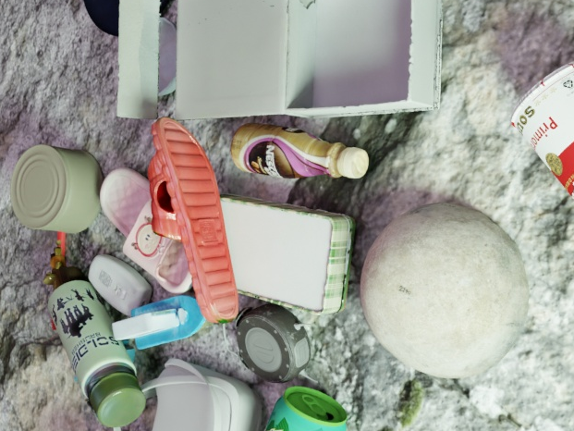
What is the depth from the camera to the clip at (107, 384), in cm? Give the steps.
Edges: (89, 338), (129, 423)
Actual size across the line of sight ~ 13.5 cm
Size in the image = sqrt((129 - 89)**2 + (423 - 338)**2) = 94 px
Focal length ~ 850 px
Depth = focal length * actual size / size in the image = 850 * 13.5 / 94 = 122.1 cm
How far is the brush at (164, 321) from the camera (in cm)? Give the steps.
Edges: (114, 336), (201, 311)
Actual size across the line of sight ~ 11.7 cm
Size in the image = sqrt((201 - 114)**2 + (336 - 311)**2) = 91 px
Depth = focal length * actual size / size in the image = 850 * 11.7 / 91 = 109.3 cm
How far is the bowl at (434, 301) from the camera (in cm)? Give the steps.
Edges: (446, 202), (446, 379)
Actual size across the line of sight ~ 17.6 cm
Size in the image = 379 - 202 = 177 px
Depth = focal length * actual size / size in the image = 850 * 17.6 / 177 = 84.5 cm
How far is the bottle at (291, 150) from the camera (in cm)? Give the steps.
Edges: (230, 143), (368, 166)
Actual size across the line of sight ~ 15.9 cm
Size in the image = sqrt((368 - 230)**2 + (166 - 143)**2) = 140 px
Depth = focal length * actual size / size in the image = 850 * 15.9 / 140 = 96.5 cm
